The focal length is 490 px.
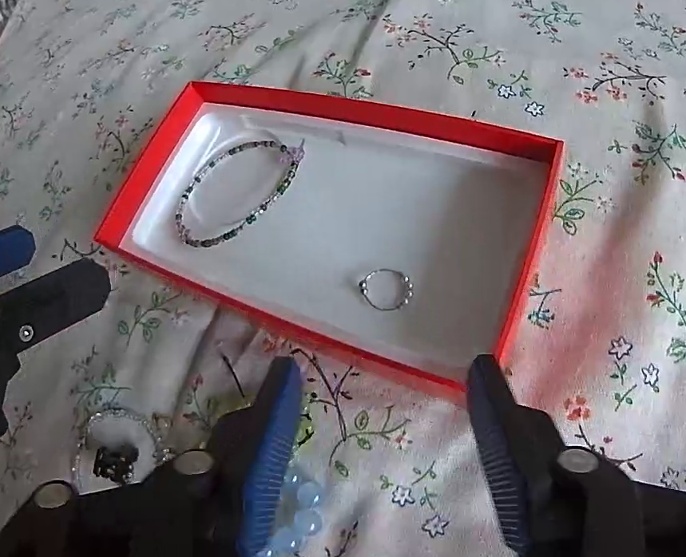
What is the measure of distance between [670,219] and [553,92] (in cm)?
9.0

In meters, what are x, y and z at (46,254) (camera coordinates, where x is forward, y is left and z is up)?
(0.273, 0.189, 0.012)

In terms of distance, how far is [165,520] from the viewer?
0.063 metres

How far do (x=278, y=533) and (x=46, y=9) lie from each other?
63.4 centimetres

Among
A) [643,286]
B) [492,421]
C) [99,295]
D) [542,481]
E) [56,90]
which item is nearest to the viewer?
[542,481]

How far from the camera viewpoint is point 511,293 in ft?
0.506

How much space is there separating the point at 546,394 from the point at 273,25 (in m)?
0.297

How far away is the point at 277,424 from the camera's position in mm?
92

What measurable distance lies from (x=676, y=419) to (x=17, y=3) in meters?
0.810

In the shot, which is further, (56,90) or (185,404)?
(56,90)

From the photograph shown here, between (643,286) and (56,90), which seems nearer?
(643,286)

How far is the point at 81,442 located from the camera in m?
0.229

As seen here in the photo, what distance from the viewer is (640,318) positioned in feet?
0.581

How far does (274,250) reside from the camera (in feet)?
0.651

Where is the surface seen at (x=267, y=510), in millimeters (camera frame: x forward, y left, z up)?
(76, 13, -39)

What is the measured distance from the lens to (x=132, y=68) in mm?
331

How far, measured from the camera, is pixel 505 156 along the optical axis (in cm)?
17.3

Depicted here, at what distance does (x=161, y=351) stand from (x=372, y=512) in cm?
13.0

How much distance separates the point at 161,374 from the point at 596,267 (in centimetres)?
21.2

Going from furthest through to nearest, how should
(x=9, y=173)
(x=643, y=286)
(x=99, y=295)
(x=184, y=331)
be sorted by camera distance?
(x=9, y=173) → (x=184, y=331) → (x=643, y=286) → (x=99, y=295)

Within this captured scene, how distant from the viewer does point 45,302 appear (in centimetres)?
13.3

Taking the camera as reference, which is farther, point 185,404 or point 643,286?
point 185,404

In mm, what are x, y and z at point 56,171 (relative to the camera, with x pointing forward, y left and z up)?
(311, 211, 74)
